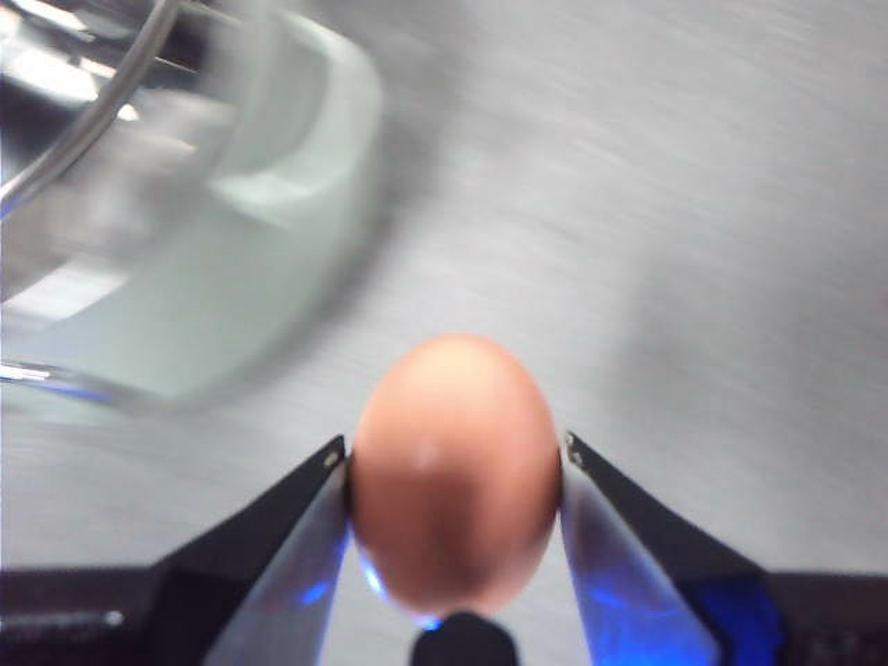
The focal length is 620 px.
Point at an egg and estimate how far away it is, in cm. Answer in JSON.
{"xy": [454, 472], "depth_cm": 10.6}
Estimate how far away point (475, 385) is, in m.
0.115
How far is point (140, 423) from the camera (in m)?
0.341
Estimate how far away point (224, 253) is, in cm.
23.0
